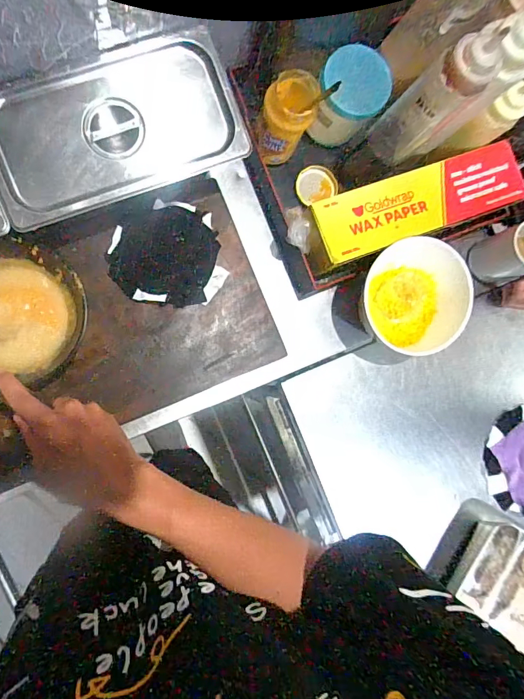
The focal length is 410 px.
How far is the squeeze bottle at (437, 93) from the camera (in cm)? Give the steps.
Endpoints: (507, 26), (375, 158)
Actual size ≈ 23.7 cm
Apparent size = √((507 - 375)² + (158 - 26)²) = 187 px
Distance from the camera = focal length · actual size / apparent size = 410 · 23.7 / 187 = 52.0 cm
